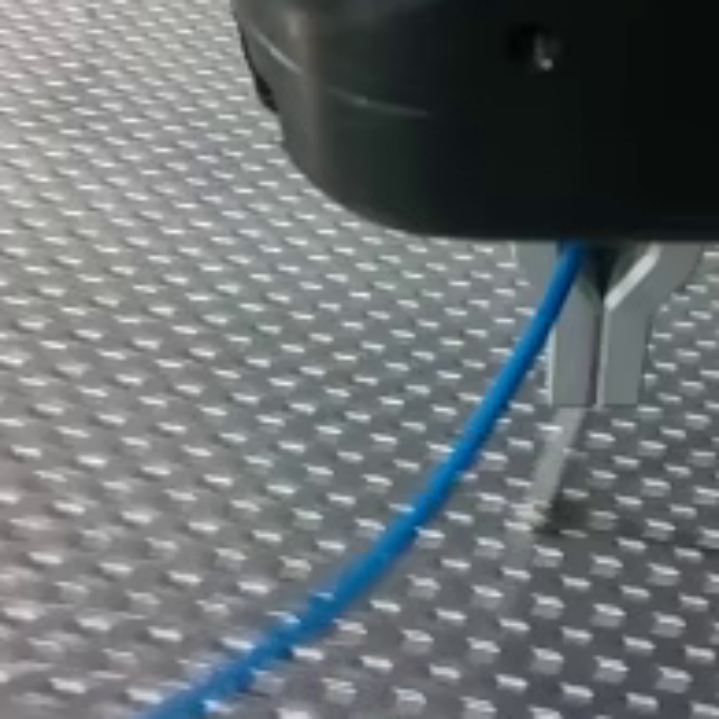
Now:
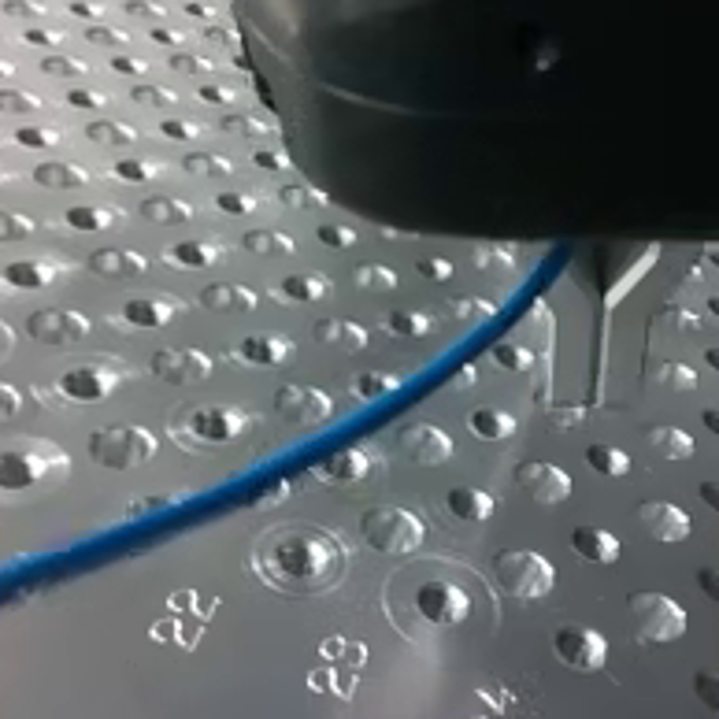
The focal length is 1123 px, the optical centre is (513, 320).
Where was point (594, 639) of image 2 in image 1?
out of view
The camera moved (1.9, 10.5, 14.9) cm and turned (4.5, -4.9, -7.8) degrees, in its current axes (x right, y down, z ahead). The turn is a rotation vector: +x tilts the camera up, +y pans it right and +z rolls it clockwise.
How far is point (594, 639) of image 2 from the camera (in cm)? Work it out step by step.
Same point in image 1: out of view, so can't triangulate
Estimated depth ≈ 15.5 cm
